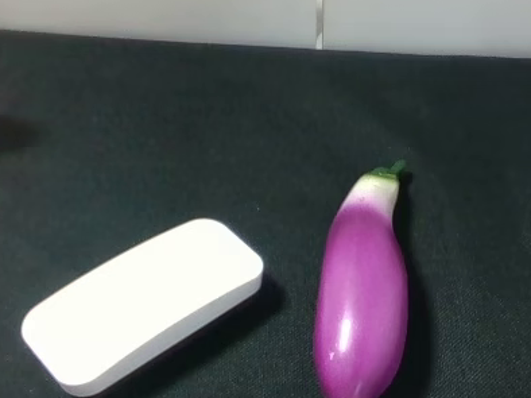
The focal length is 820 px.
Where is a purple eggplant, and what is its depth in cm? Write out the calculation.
Location: (361, 321)
Edge pixels: (320, 288), (407, 288)
Size in pixels = 407 - 320 = 87 px
Real size ≈ 4.9 cm
Distance from the camera = focal length · real size / size in pixels = 820 · 4.9 / 87 = 46.2 cm
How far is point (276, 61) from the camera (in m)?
0.646
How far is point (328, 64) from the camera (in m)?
0.649
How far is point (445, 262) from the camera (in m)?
0.514
